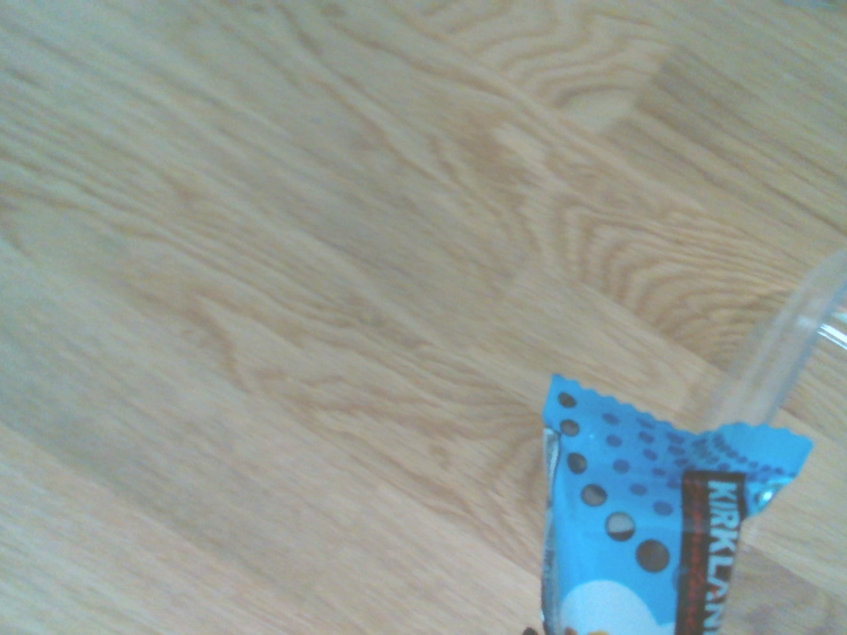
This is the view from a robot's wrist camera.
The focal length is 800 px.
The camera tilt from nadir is 9°.
